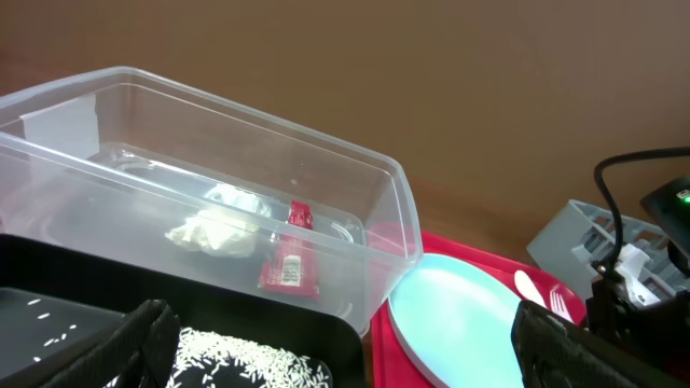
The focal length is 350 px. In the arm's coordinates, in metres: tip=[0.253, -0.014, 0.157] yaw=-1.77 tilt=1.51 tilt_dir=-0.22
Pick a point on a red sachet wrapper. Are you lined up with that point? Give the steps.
Red sachet wrapper: at (288, 271)
Going straight down, the gripper lands: below the picture
Gap right in the picture ≈ -0.006 m
Gap up in the picture ≈ 0.129 m
Picture right, in the arm's axes = (cos(yaw), sin(yaw)) = (cos(-1.77), sin(-1.77)) = (-0.198, -0.980)
Picture up, in the arm's axes = (-sin(yaw), cos(yaw)) = (0.980, -0.198)
Move = gap right × picture right + gap up × picture up = -0.006 × (-0.198, -0.980) + 0.129 × (0.980, -0.198) = (0.128, -0.020) m
Target = tip + move = (0.253, -0.014) + (0.128, -0.020) = (0.381, -0.034) m
Length of the move = √(0.128² + (-0.020)²) = 0.130 m
Lined up (within 0.02 m)? 0.130 ≥ 0.02, so no
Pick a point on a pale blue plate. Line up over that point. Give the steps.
Pale blue plate: at (454, 306)
Going straight down, the gripper lands: below the picture
Gap right in the picture ≈ 0.183 m
Gap up in the picture ≈ 0.200 m
Picture right, in the arm's axes = (cos(yaw), sin(yaw)) = (cos(-1.77), sin(-1.77)) = (-0.198, -0.980)
Picture up, in the arm's axes = (-sin(yaw), cos(yaw)) = (0.980, -0.198)
Move = gap right × picture right + gap up × picture up = 0.183 × (-0.198, -0.980) + 0.200 × (0.980, -0.198) = (0.160, -0.219) m
Target = tip + move = (0.253, -0.014) + (0.160, -0.219) = (0.413, -0.233) m
Length of the move = √(0.160² + (-0.219)²) = 0.271 m
Already lined up (within 0.02 m)? 0.271 ≥ 0.02, so no
